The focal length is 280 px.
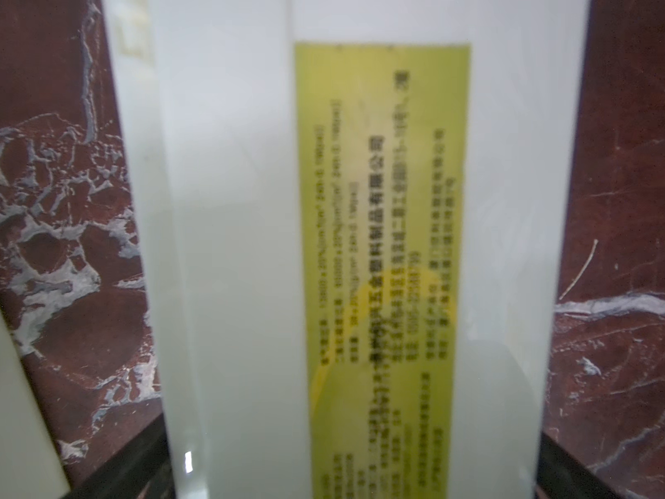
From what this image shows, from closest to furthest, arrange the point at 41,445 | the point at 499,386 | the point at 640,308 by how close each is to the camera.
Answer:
the point at 499,386, the point at 640,308, the point at 41,445

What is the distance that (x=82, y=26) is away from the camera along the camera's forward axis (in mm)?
133

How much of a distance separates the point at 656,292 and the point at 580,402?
7.1 cm

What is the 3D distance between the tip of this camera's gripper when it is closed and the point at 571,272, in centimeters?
14.2

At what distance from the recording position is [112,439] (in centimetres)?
18.0

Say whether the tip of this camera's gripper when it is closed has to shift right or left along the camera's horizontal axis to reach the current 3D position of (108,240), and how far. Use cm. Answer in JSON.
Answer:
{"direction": "left", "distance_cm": 12.4}

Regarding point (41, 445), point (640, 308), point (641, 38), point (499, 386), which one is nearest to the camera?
point (499, 386)

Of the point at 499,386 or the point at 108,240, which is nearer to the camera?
the point at 499,386

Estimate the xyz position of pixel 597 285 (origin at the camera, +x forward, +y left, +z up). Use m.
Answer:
(0.149, -0.144, -0.018)

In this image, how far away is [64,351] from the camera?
0.168 metres

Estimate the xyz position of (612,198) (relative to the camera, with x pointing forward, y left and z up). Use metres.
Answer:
(0.139, -0.143, 0.025)

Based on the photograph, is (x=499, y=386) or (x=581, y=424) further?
(x=581, y=424)

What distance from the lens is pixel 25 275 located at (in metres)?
0.160

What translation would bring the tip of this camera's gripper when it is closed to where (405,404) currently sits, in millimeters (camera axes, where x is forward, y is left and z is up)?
(-38, -12, 20)

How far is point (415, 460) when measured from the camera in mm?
60

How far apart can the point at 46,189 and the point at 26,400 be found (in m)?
0.117

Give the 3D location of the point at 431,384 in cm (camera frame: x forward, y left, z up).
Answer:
(5.7, -2.0, -2.6)

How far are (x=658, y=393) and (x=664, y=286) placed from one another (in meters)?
0.062

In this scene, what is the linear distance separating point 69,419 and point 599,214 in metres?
0.324

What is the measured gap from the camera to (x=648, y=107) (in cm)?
13.0

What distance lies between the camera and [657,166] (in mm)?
136

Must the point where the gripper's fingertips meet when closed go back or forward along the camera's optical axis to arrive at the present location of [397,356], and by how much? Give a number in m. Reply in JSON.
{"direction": "back", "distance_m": 0.040}

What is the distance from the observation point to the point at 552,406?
16.5cm

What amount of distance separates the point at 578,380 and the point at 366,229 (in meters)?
0.191

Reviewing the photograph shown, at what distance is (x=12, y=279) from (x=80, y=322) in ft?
0.135

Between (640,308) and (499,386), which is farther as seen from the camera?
(640,308)

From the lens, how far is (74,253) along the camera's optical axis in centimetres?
15.6
